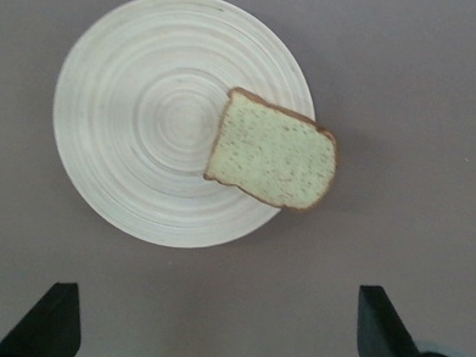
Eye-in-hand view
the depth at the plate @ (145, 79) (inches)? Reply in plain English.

The range from the camera to the plate @ (145, 79) is 21.7 inches.

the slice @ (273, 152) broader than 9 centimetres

yes

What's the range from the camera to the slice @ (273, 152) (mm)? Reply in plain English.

The slice @ (273, 152) lies at roughly 529 millimetres from the camera.

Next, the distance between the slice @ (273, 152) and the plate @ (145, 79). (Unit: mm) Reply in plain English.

The straight-line distance between the slice @ (273, 152) and the plate @ (145, 79) is 171 millimetres.

